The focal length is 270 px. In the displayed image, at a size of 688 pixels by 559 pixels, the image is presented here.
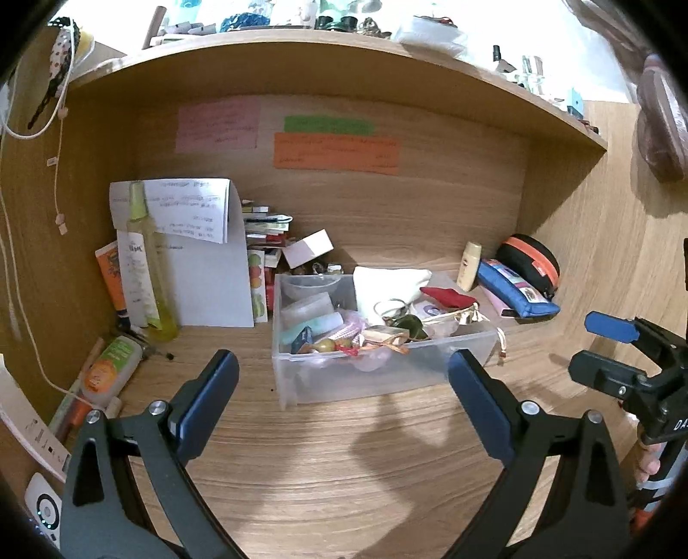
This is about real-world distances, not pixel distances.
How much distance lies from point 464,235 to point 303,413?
1.476ft

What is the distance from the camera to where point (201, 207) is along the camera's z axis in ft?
0.805

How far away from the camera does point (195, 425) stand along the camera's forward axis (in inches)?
2.50

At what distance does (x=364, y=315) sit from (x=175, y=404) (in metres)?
0.242

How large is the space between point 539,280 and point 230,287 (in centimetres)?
51.1

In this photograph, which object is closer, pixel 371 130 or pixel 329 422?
pixel 329 422

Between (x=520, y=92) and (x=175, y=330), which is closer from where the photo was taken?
(x=520, y=92)

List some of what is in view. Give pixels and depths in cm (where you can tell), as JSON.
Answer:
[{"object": "clear plastic bin", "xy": [366, 380]}, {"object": "orange-labelled bottle", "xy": [112, 369]}, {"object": "white cloth", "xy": [387, 285], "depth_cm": 32.6}, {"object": "blue pencil case", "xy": [516, 290], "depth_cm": 39.1}, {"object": "red pouch", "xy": [447, 296], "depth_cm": 28.4}]

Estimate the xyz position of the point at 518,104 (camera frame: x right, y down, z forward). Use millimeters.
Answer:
(235, -233, 238)

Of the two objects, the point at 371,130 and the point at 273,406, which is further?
the point at 371,130

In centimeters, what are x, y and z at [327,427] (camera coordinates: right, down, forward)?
(-1.6, 14.4, 22.7)

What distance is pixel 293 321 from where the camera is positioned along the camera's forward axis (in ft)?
0.983

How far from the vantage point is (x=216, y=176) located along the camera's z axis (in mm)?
379

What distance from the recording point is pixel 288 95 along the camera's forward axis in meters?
0.342

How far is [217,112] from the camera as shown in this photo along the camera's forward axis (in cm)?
33.1

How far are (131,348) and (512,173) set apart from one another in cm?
73.3

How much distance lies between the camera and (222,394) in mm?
87

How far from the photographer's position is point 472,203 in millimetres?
474
